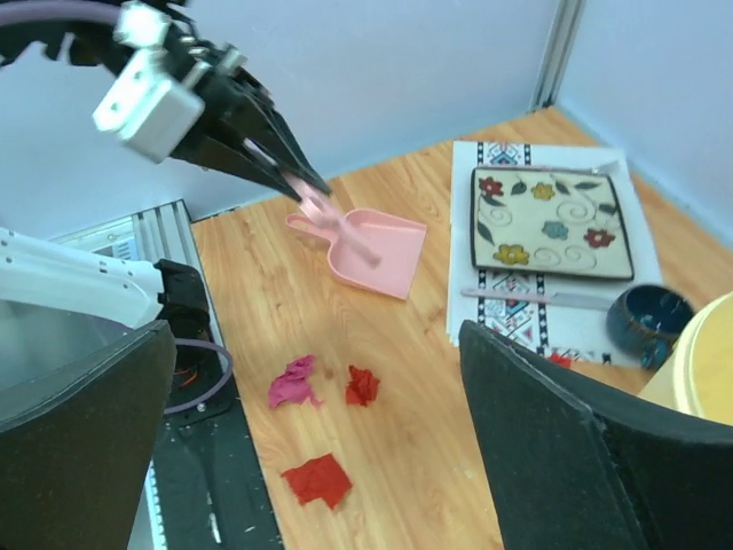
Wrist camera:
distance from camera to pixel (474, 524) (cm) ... 52
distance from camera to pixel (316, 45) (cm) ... 72
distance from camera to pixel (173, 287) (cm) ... 52
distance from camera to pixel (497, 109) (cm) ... 97
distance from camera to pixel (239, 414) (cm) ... 59
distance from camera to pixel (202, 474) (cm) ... 54
